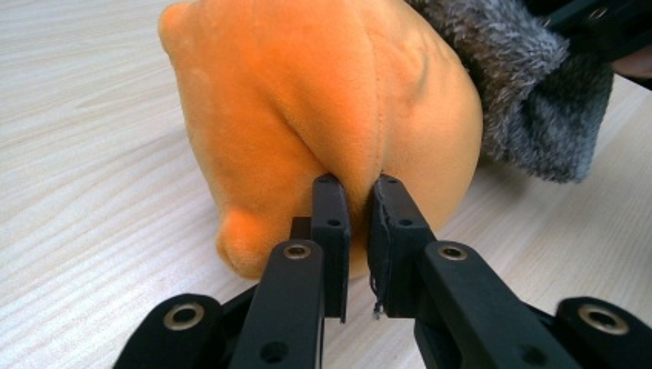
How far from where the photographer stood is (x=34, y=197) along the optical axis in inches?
6.64

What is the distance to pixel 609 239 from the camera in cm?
19.8

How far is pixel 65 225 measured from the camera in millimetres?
161

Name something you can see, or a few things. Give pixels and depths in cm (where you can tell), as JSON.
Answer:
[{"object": "grey fur", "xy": [531, 99]}, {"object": "orange plush", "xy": [339, 116], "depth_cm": 9.3}]

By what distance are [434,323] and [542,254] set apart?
150 mm

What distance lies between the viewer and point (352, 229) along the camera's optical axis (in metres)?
0.101

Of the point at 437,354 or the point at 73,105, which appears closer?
the point at 437,354

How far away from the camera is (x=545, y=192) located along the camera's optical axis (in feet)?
0.708

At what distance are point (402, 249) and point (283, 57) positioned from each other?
0.059 m

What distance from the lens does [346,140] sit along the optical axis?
91 millimetres

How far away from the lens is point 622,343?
5.2cm

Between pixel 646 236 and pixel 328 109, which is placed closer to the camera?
pixel 328 109

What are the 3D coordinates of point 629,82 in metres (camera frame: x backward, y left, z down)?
(-0.327, -0.302, -0.100)

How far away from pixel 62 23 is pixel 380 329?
0.330m

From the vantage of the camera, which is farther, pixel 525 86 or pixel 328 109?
pixel 525 86

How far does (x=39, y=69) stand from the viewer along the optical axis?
0.229 meters

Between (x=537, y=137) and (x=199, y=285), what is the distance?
18.1 cm

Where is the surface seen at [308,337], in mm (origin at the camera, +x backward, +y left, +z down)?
(-51, 2, 24)
